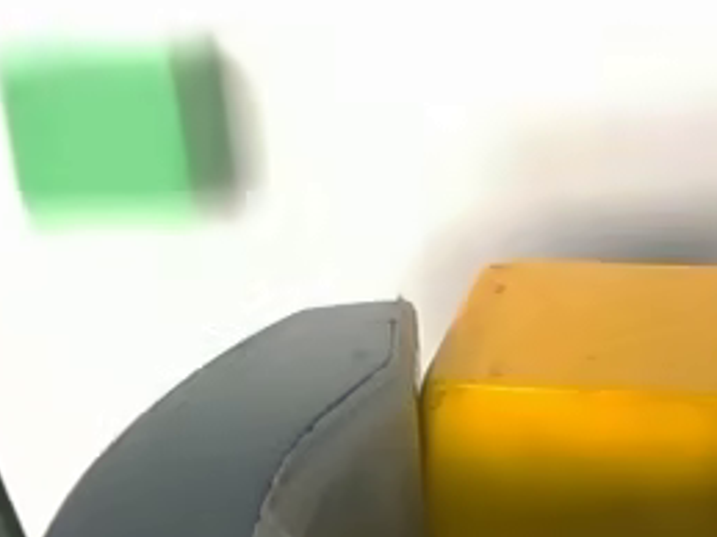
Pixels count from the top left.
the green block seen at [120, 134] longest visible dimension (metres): 0.052
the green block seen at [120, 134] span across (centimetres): 3.6
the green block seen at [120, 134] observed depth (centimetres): 23.6
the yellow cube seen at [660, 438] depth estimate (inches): 4.4
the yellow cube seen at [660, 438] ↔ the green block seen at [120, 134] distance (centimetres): 16.6
